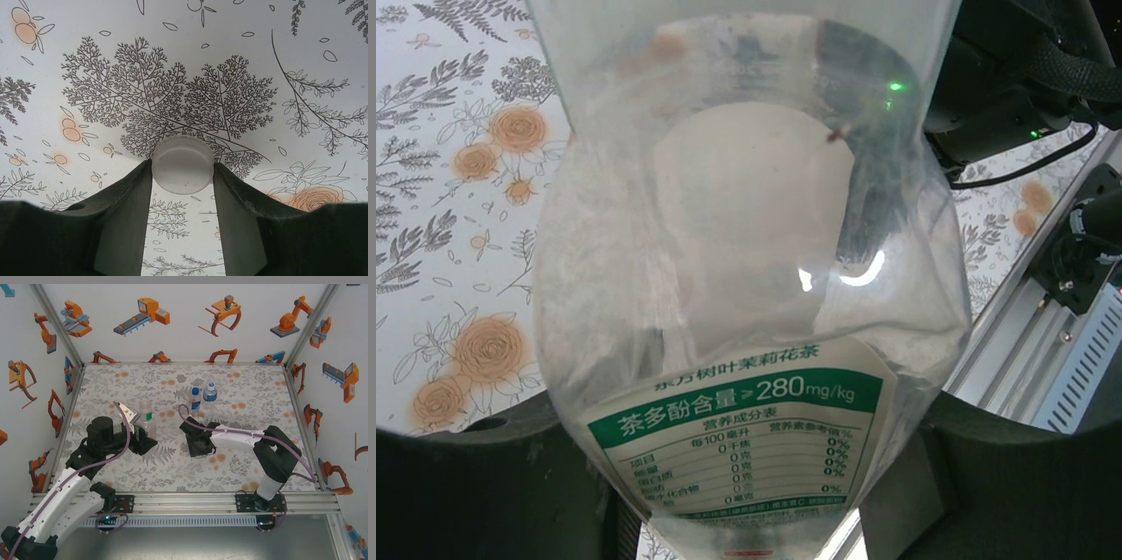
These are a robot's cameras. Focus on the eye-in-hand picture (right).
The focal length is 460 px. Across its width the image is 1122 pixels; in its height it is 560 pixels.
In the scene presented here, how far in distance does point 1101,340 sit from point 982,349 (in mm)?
147

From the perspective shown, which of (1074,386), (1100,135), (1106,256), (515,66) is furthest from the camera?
(1100,135)

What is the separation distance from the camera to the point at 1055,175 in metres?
0.51

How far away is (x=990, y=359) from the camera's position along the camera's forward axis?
0.41 m

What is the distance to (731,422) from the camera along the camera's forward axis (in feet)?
0.16

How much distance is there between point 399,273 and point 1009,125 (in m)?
0.37

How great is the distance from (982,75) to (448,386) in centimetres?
34.0

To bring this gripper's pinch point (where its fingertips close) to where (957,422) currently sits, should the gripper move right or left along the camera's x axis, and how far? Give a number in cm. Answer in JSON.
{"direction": "right", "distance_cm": 3.4}

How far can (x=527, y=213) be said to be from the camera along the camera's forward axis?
13.25 inches

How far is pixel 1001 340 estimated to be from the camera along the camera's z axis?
1.372ft

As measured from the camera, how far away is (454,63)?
0.36 m

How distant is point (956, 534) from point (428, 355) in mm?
327

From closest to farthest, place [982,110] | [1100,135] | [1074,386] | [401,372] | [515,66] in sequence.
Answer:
1. [982,110]
2. [401,372]
3. [515,66]
4. [1074,386]
5. [1100,135]

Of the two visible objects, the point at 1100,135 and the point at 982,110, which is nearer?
the point at 982,110

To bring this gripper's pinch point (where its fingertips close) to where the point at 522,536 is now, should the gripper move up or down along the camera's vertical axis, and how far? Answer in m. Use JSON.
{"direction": "down", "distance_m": 0.017}

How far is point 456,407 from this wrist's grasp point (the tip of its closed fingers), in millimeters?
239

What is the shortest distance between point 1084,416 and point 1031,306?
109mm

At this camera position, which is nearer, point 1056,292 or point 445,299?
point 445,299

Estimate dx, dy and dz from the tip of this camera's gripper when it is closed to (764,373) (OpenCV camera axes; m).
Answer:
(0.001, -0.009, -0.103)

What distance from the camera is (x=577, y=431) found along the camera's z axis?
0.07 meters

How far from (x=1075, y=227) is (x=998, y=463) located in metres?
0.53

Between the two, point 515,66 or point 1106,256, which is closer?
point 515,66

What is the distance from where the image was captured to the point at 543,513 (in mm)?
65

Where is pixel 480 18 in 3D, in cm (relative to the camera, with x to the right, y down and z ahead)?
(-21.8, -21.7, 37.3)

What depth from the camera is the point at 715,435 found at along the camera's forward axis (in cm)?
5.0

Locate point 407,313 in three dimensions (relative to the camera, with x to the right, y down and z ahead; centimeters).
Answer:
(-22.2, 2.1, 29.7)

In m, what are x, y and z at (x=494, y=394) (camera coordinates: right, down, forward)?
(-0.164, 0.074, 0.296)
